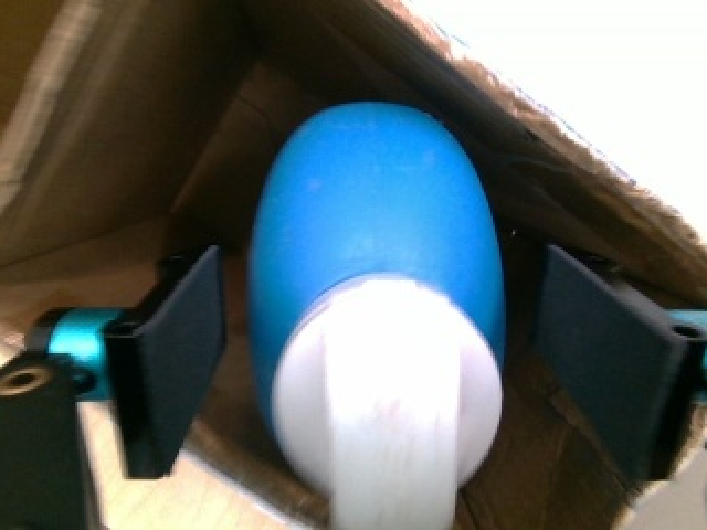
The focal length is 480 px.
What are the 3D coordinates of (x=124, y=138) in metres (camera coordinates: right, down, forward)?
(-0.071, -0.039, 0.146)

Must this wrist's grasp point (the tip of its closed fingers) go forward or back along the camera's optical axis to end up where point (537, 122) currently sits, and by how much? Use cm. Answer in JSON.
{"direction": "back", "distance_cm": 2.2}

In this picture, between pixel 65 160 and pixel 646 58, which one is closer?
pixel 65 160

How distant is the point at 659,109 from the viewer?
0.253 metres

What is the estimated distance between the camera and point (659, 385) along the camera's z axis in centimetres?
7.2

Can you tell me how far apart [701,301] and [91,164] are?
15.2cm

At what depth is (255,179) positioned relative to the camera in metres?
0.253

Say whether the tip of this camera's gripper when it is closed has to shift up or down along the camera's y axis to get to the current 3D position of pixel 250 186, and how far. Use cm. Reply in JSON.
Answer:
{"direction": "up", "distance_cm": 4.9}

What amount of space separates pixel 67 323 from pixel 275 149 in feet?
0.622

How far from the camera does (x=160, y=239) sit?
0.700 feet

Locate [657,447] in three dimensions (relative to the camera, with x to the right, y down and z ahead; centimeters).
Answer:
(4.7, 2.8, 7.5)

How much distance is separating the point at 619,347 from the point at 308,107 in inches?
8.00

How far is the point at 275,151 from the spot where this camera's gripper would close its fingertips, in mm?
160

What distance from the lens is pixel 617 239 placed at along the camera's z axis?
9.5cm

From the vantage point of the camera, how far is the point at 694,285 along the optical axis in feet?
0.317

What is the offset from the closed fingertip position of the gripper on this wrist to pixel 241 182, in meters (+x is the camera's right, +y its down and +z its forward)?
(-0.065, -0.051, 0.139)

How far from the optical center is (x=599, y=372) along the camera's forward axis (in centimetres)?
8.6

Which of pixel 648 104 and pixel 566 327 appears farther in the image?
pixel 648 104

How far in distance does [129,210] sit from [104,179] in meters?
0.042

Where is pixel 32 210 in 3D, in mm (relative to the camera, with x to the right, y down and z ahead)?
(-80, -13, 116)

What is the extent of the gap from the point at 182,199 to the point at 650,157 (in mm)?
249

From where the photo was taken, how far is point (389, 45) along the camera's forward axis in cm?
10.9

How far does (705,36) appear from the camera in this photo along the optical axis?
0.248 meters

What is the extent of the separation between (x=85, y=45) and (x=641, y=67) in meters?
0.260

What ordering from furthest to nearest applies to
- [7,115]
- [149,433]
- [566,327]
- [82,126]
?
[7,115], [82,126], [566,327], [149,433]

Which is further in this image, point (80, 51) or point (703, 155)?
point (703, 155)

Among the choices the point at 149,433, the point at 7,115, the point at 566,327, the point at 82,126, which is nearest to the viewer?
the point at 149,433
